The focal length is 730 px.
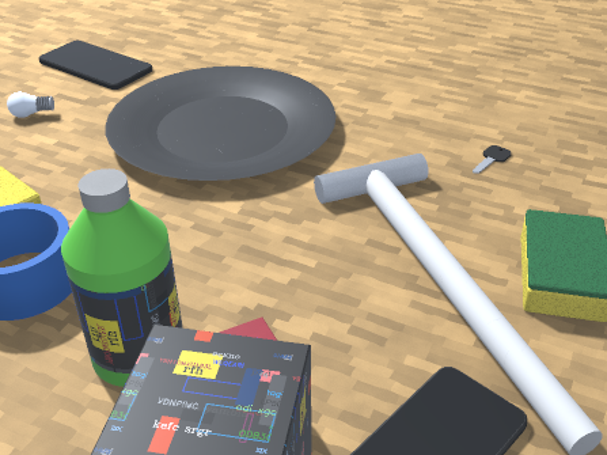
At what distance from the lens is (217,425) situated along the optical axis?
281 millimetres

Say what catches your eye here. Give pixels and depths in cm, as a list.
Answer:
- bulb (29,103): 82.3 cm
- sponge (566,266): 57.9 cm

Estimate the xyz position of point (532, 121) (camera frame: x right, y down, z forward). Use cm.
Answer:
(25.9, -11.9, 82.0)

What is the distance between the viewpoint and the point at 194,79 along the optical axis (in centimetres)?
88.0

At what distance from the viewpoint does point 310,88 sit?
85.2cm

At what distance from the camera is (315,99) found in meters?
0.834

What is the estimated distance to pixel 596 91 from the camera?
87.5 centimetres

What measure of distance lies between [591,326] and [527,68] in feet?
1.499

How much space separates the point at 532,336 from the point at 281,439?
0.341 metres

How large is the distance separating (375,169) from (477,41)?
39.1cm

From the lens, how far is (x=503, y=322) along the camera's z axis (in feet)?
1.767

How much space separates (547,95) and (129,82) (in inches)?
19.96

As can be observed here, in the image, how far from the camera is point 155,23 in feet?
3.447

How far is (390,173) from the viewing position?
702 mm

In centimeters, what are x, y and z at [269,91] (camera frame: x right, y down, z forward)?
(-4.0, -16.1, 86.3)
